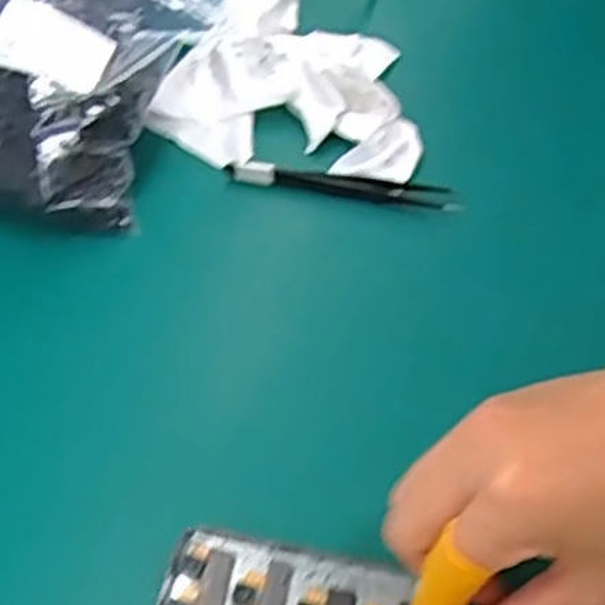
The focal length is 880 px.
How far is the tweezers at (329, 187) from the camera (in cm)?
46.1
